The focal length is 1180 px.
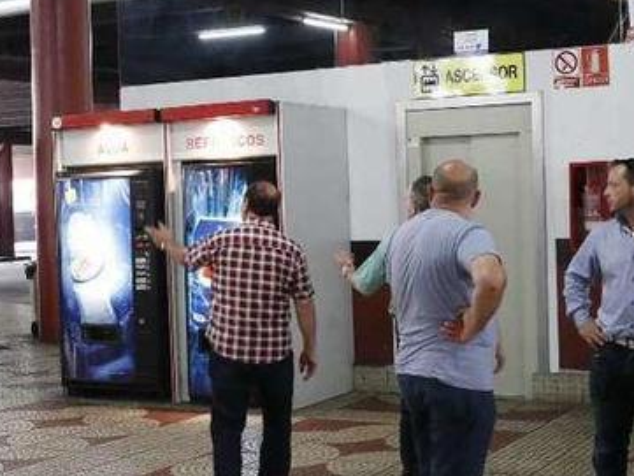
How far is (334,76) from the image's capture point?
9.27m

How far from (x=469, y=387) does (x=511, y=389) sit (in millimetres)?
4641

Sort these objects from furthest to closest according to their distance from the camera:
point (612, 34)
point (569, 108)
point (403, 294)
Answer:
1. point (612, 34)
2. point (569, 108)
3. point (403, 294)

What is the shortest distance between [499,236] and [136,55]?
5.84 m

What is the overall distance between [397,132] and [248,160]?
4.15 feet

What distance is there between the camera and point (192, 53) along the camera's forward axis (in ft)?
46.8

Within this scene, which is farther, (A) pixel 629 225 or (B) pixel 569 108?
(B) pixel 569 108

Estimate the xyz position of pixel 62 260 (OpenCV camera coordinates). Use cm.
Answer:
(-201, 18, 921)

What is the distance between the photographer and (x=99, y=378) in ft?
30.5

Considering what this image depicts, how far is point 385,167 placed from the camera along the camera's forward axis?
9107mm

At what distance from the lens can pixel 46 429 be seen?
8238mm

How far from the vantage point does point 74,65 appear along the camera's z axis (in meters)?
12.6

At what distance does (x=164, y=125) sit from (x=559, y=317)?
3.26 m

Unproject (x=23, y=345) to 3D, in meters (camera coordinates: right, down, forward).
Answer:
(-3.32, 1.21, 13.24)

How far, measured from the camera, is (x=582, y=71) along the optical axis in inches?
327

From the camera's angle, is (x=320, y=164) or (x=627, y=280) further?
(x=320, y=164)

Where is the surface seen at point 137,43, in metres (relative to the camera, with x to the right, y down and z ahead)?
(-2.01, -2.19, 13.05)

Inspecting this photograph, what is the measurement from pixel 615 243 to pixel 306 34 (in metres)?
13.4

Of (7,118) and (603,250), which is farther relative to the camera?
(7,118)

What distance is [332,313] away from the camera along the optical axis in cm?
905

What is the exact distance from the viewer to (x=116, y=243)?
29.6ft

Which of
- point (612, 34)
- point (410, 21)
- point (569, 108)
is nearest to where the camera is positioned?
point (569, 108)

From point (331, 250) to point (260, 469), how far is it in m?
3.39
